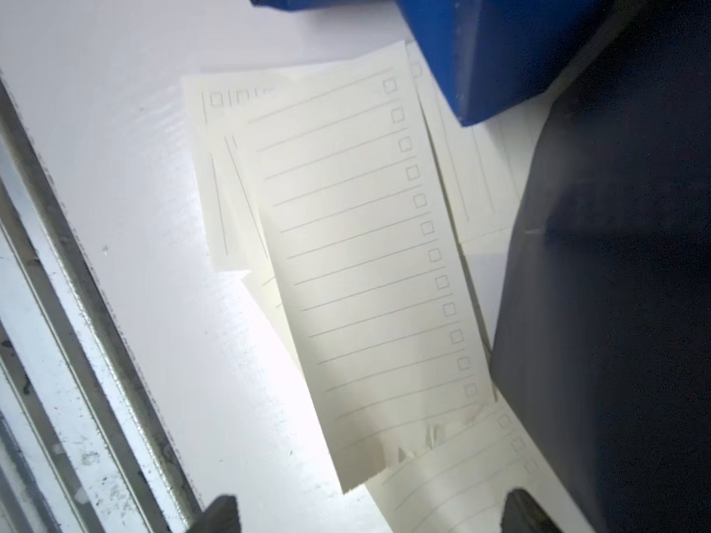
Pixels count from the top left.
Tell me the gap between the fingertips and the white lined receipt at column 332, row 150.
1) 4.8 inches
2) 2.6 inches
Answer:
1) 4.8 inches
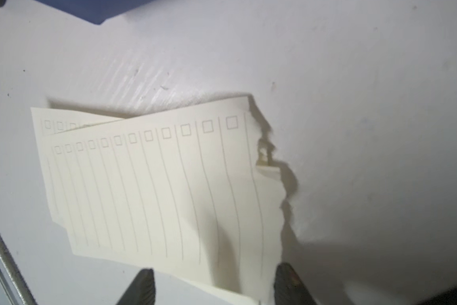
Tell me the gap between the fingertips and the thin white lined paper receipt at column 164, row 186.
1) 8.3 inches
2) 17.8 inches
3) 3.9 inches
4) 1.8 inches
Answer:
4) 1.8 inches
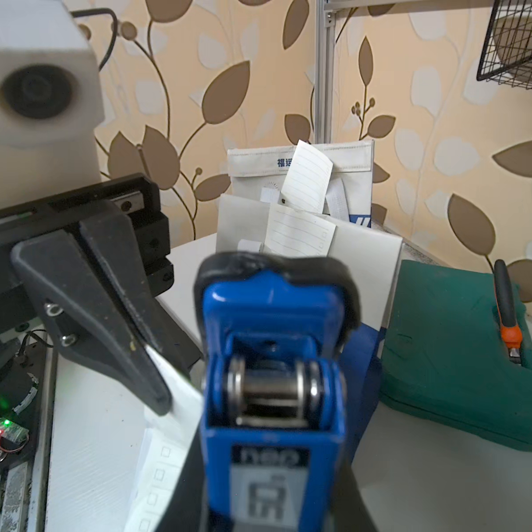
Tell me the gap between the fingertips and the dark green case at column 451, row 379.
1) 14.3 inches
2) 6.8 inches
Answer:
1) 14.3 inches
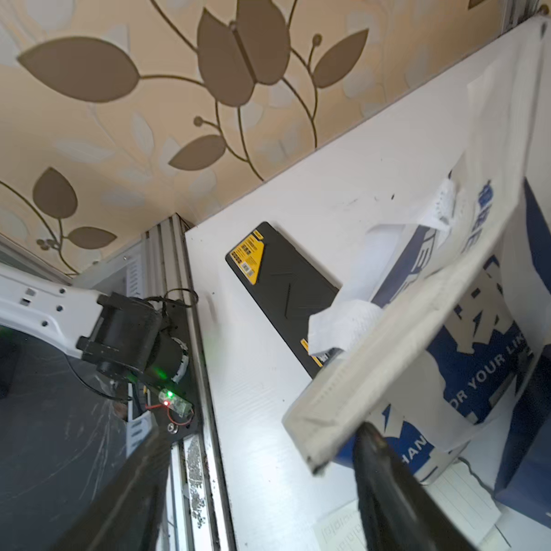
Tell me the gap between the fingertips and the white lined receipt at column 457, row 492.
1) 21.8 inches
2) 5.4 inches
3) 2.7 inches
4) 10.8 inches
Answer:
4) 10.8 inches
